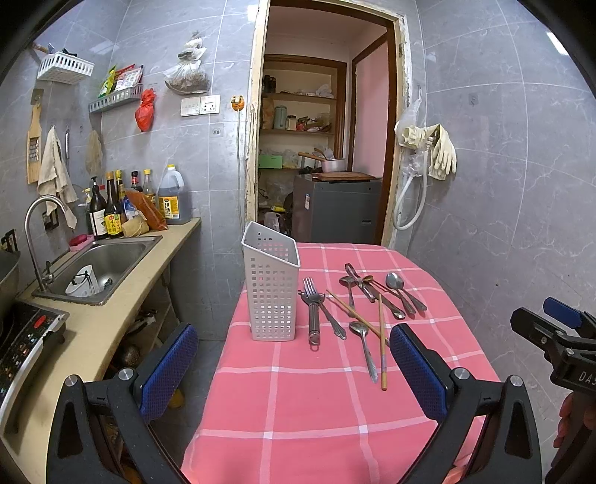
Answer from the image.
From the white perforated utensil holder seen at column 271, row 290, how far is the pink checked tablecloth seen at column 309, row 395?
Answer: 15.1 cm.
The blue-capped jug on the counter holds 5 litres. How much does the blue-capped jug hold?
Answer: 5 litres
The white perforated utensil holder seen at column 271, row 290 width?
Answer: 7.2 cm.
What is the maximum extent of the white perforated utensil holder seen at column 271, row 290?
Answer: 19.2 cm.
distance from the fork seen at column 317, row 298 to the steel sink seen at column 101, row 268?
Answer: 82.2 cm.
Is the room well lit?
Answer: Yes, the room is evenly and brightly lit.
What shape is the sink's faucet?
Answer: The faucet is a curved, arching gooseneck.
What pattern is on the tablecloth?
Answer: Checked
